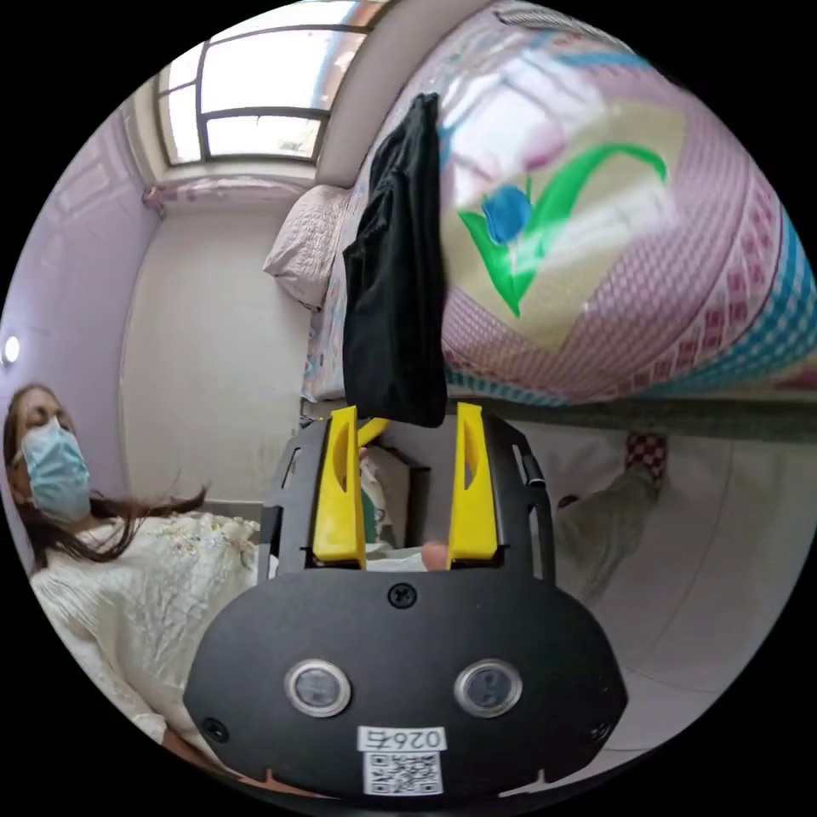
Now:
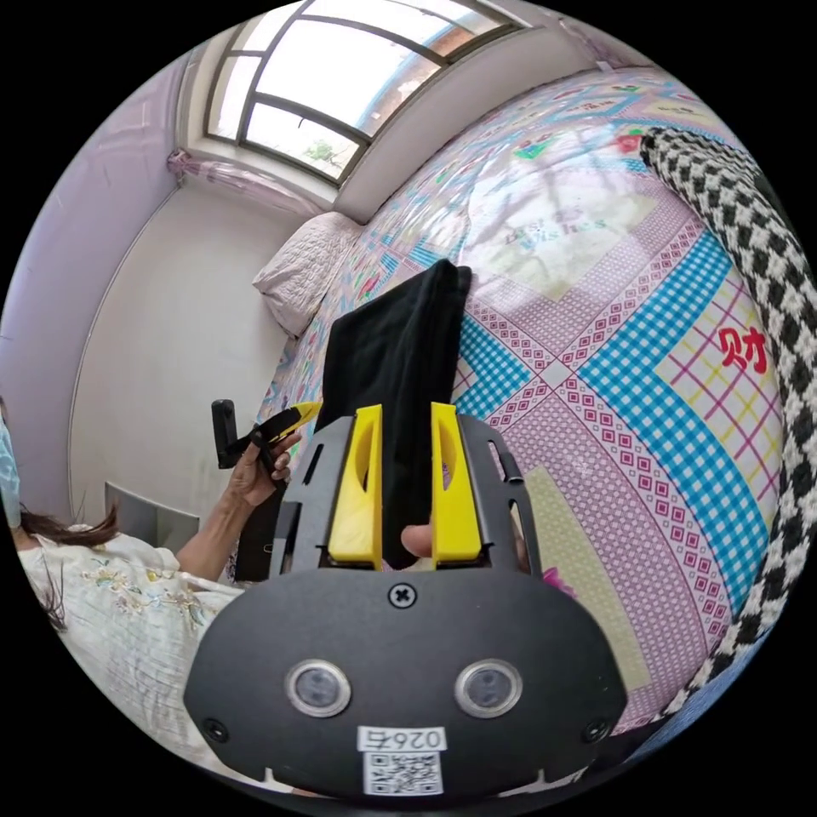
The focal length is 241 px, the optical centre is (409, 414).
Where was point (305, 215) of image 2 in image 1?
[293, 198]
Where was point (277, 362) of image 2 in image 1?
[308, 337]
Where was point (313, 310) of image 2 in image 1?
[326, 275]
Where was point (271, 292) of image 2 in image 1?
[283, 271]
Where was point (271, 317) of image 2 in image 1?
[289, 297]
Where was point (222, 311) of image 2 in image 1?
[242, 305]
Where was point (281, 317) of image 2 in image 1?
[298, 292]
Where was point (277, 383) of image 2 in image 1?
[312, 356]
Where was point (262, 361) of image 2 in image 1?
[292, 339]
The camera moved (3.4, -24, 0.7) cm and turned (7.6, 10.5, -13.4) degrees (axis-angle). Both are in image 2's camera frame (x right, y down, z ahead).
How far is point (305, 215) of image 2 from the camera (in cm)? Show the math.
In image 1: (293, 198)
Lens distortion: too large to triangulate
Estimated depth ≈ 166.3 cm
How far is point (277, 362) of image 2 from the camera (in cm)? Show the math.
In image 1: (308, 337)
Lens distortion: too large to triangulate
Estimated depth ≈ 208.6 cm
